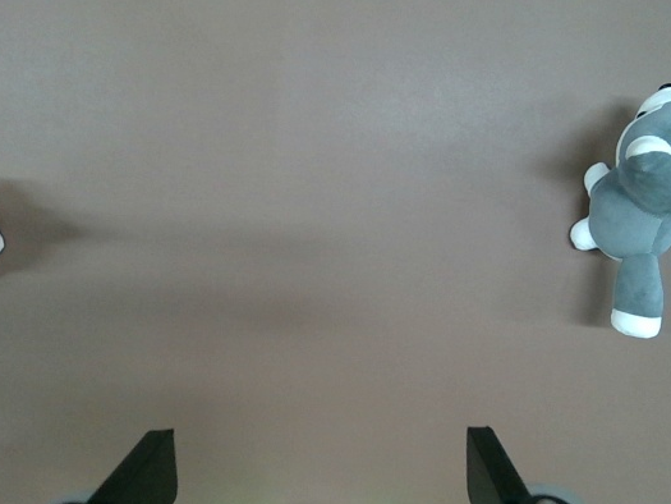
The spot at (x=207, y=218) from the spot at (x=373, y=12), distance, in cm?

Around 33 centimetres

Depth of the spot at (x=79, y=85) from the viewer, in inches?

Around 25 inches

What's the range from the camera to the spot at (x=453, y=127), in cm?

Around 62 centimetres

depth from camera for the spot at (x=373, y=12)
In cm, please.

Around 60 centimetres

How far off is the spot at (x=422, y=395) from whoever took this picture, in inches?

Around 27 inches

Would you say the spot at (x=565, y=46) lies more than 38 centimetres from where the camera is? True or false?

True

